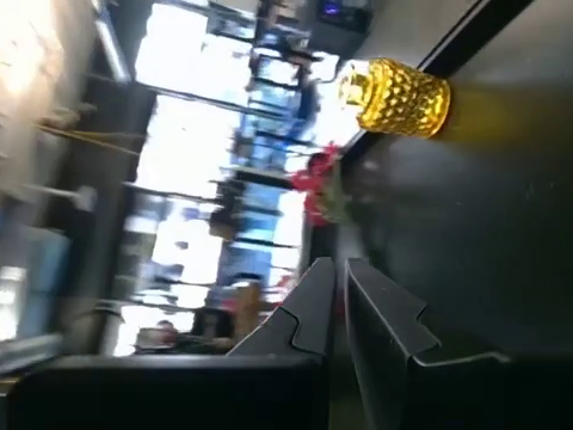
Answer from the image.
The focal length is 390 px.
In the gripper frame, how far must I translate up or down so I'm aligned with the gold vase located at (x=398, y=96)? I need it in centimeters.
Move the gripper 3.1 cm up.
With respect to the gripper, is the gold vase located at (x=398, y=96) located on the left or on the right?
From what I can see, right.
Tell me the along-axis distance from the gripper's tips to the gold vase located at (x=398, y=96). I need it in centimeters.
27.7 cm along the approach axis.
